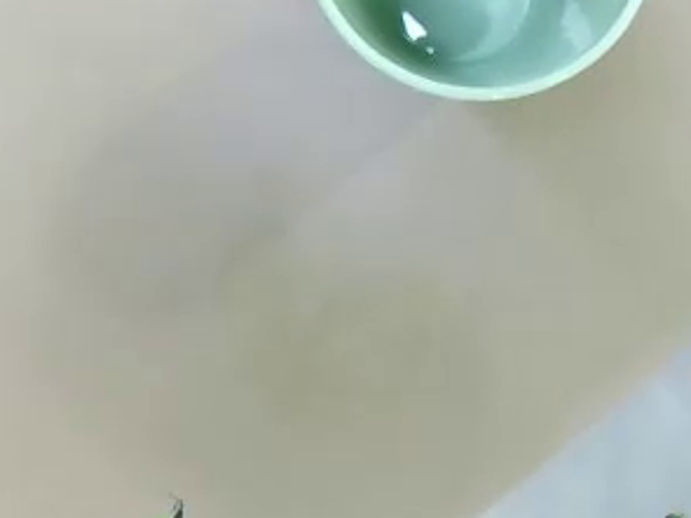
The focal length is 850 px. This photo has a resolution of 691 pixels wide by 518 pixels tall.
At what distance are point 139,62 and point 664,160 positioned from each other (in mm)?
239

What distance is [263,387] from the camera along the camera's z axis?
40.0 cm

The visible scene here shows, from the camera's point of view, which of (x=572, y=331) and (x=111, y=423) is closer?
(x=572, y=331)

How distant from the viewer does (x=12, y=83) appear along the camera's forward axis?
0.380 m

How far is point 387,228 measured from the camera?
377mm

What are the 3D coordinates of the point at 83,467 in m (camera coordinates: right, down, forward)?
(-0.138, 0.107, 0.420)

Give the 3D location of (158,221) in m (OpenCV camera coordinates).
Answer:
(-0.087, -0.018, 0.388)

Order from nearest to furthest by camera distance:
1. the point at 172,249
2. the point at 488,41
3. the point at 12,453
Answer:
the point at 488,41 → the point at 172,249 → the point at 12,453

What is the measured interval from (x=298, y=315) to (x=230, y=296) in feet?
0.108

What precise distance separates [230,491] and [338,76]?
0.209 meters

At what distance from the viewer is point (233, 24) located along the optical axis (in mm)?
364

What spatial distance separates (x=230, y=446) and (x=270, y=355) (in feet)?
0.174

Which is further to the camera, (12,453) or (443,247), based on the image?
(12,453)

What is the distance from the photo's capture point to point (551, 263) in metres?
0.373

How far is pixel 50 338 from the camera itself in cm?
40.6

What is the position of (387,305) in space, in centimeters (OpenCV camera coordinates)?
(1.9, 2.1, 38.5)

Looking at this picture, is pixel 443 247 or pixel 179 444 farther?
pixel 179 444

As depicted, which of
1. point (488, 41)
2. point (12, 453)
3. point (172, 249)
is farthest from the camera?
point (12, 453)

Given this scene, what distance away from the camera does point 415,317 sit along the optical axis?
0.385m

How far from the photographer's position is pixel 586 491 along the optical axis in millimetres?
1406

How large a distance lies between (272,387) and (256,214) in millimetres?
83

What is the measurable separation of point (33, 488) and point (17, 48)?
0.748 ft

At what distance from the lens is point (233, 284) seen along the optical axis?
39.1 centimetres
